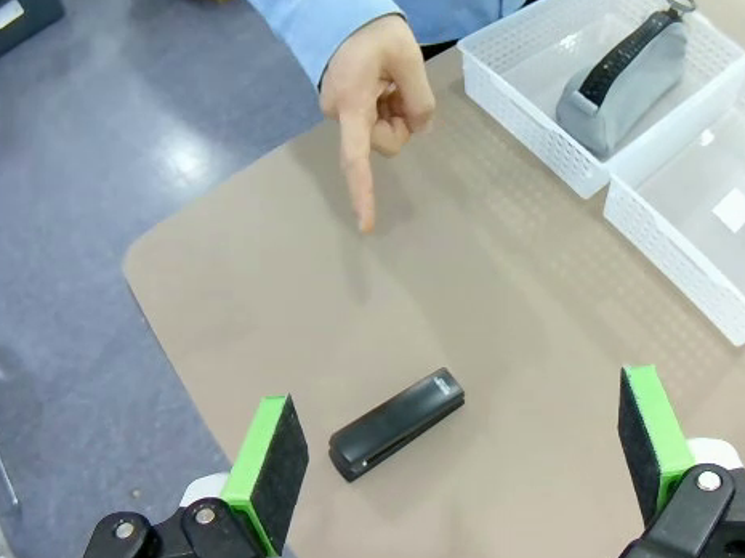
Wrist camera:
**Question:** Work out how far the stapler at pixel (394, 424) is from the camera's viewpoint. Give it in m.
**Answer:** 0.433 meters

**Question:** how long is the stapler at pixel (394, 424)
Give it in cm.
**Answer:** 11.7 centimeters

